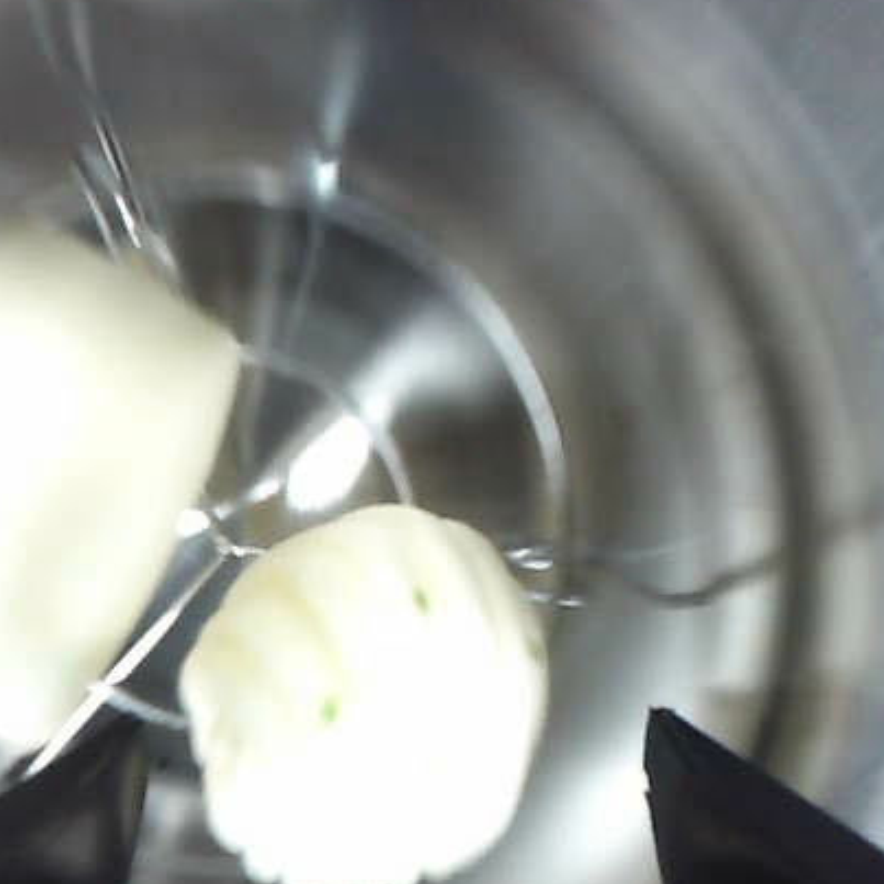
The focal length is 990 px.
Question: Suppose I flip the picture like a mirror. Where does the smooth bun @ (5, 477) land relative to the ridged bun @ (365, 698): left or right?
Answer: right

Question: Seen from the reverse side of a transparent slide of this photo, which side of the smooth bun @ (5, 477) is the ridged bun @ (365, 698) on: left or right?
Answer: left

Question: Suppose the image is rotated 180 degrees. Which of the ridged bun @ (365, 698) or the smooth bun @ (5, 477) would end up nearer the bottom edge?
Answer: the smooth bun

